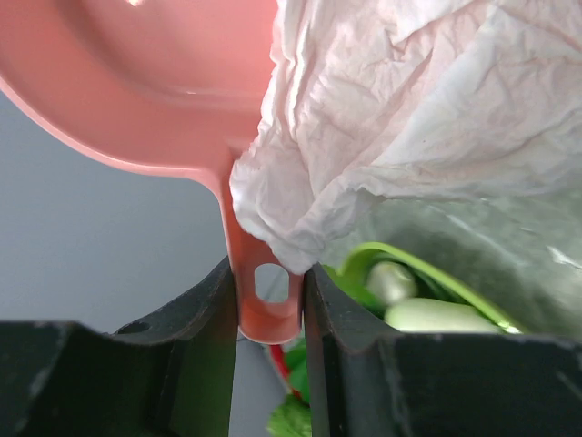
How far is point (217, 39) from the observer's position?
0.331 ft

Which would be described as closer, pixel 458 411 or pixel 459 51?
pixel 458 411

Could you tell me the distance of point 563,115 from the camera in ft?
0.247

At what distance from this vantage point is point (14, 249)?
0.388m

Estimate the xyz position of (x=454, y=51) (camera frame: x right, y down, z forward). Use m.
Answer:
(0.040, -0.041, 0.085)

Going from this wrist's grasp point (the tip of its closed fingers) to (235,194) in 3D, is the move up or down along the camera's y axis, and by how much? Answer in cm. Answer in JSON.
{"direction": "up", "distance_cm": 2.5}

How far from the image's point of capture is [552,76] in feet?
0.250

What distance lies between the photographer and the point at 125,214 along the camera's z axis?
1.434 ft

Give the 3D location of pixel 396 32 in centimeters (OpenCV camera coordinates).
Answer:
(2.7, -4.7, 8.7)

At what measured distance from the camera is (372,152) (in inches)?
3.75

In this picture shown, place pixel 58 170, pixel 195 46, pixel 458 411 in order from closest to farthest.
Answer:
pixel 458 411 < pixel 195 46 < pixel 58 170

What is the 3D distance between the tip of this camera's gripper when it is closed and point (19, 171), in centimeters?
32.6

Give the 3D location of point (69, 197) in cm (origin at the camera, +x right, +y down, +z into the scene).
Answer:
(-24.0, -2.6, 38.4)

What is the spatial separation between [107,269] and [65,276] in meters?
0.050

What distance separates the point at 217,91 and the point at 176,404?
0.286ft

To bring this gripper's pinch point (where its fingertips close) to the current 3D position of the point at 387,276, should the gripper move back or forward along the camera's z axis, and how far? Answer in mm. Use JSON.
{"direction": "forward", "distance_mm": 287}

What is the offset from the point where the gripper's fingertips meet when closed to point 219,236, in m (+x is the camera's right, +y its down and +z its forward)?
(-0.104, 0.007, 0.410)

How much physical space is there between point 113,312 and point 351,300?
0.541 m

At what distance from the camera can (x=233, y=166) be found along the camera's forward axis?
100mm

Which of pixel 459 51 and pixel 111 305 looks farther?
pixel 111 305

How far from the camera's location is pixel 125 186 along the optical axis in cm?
41.4

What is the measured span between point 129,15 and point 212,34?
2.4 cm

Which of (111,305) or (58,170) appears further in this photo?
(111,305)

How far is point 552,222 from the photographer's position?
0.369 metres

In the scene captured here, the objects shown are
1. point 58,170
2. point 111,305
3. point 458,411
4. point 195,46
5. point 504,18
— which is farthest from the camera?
point 111,305

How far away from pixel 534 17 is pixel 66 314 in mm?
577
